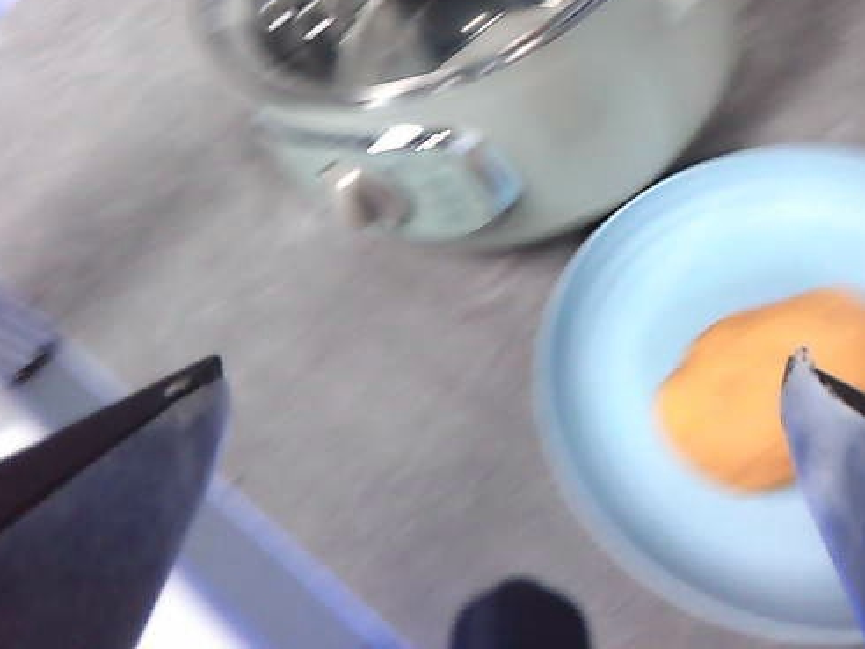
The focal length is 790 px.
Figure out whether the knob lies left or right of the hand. Left
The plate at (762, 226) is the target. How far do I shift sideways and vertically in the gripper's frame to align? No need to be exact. 0.12 metres to the right / 0.06 metres down
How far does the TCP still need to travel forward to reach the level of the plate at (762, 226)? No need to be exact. About 0.22 metres
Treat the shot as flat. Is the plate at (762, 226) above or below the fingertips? Above
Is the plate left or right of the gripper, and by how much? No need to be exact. 0.12 metres to the right
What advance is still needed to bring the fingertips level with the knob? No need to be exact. About 0.21 metres
